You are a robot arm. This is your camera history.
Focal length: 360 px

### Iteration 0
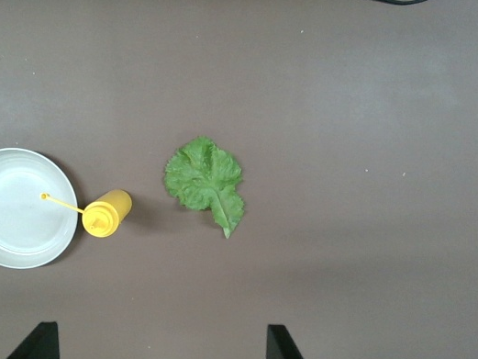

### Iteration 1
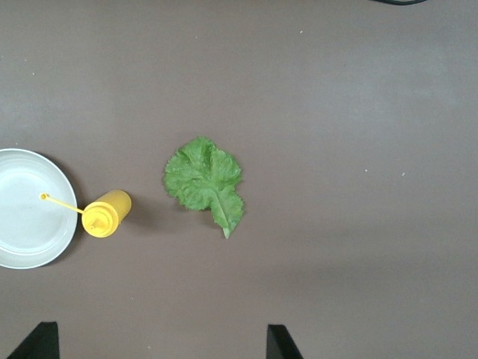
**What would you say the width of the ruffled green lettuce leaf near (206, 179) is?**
14.3 cm wide.

